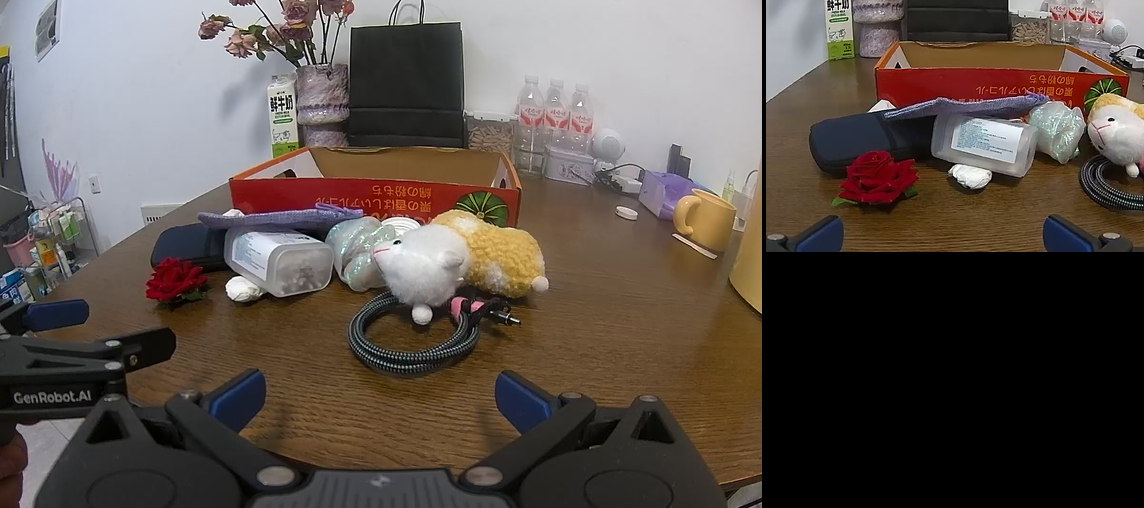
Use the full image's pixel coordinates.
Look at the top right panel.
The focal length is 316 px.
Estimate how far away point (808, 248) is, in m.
0.11
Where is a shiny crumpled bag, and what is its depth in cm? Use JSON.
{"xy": [1057, 127], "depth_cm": 28.9}
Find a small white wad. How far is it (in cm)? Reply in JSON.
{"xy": [970, 176], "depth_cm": 25.5}
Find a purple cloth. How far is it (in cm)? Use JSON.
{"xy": [967, 107], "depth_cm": 26.1}
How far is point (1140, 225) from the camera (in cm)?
21.6
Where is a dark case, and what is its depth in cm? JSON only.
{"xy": [858, 138], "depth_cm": 29.2}
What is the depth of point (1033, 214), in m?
0.24
